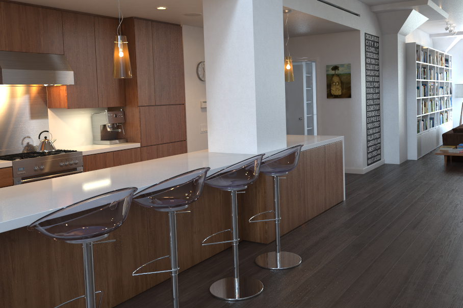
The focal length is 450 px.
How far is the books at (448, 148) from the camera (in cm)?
881.7
